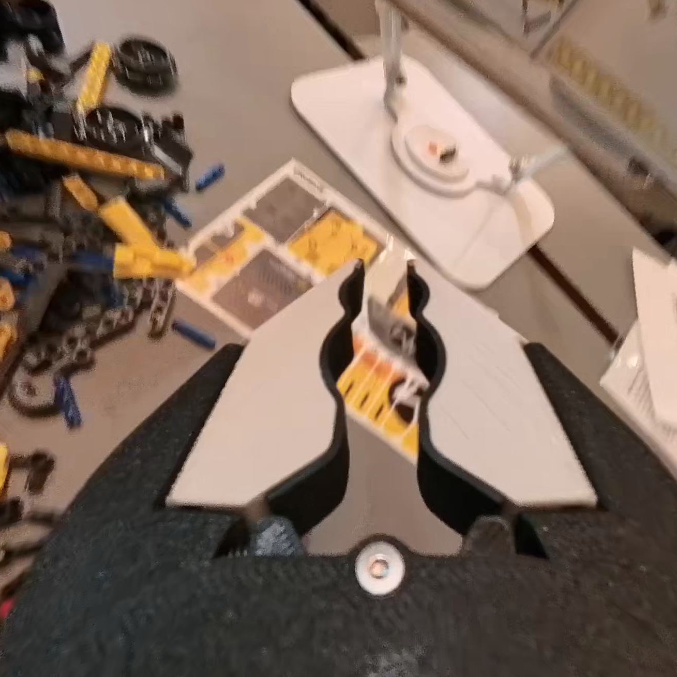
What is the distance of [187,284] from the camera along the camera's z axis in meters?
0.246

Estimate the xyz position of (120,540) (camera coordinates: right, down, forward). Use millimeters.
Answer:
(-30, 28, 66)

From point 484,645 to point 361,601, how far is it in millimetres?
14

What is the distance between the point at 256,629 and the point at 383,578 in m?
0.015

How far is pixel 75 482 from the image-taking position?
0.657 ft

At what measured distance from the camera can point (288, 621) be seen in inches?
2.02

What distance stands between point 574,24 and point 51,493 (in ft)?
0.989

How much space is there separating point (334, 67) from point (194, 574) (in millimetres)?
406

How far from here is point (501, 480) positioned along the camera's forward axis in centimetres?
6.6

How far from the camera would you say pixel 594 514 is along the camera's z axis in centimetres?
6.0

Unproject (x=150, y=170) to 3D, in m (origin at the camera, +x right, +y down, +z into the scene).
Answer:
(-0.107, -0.101, 0.255)

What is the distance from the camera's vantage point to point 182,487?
7.2 cm

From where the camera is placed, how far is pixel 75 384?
214 millimetres

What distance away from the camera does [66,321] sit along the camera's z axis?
21.7cm

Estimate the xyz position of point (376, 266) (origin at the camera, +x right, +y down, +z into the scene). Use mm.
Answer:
(30, -52, 288)

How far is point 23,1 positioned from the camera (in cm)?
26.3

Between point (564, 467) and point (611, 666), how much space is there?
0.091ft
